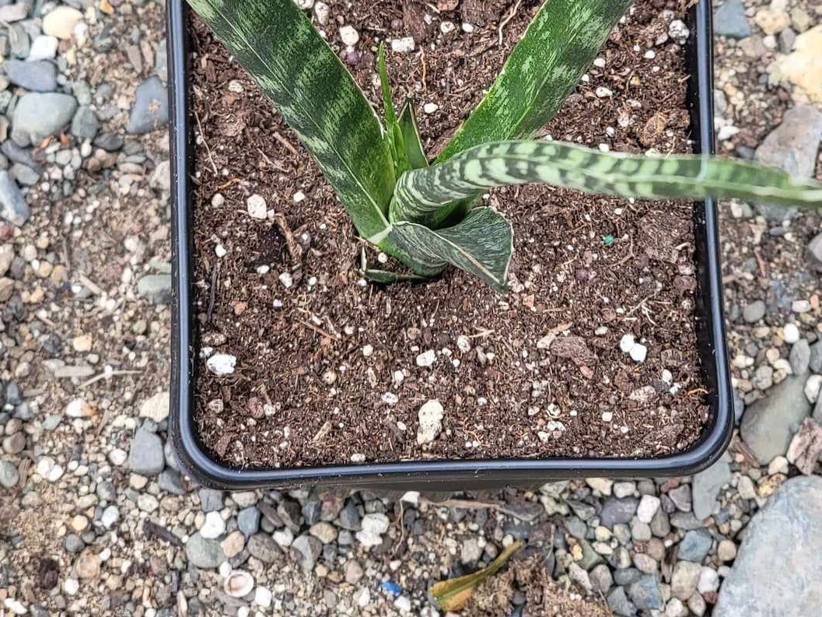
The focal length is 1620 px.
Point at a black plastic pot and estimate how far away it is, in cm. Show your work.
Location: (446, 470)
Endpoints: (173, 429), (708, 70)
Size in pixels = √((708 − 173)² + (429 − 70)²) = 644 px
Physical size ≈ 12.8 cm
Distance from the camera = focal length × physical size ÷ size in pixels = 1620 × 12.8 ÷ 644 = 32.2 cm
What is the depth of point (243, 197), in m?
0.33
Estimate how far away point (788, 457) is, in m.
0.39
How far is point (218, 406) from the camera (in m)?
0.32
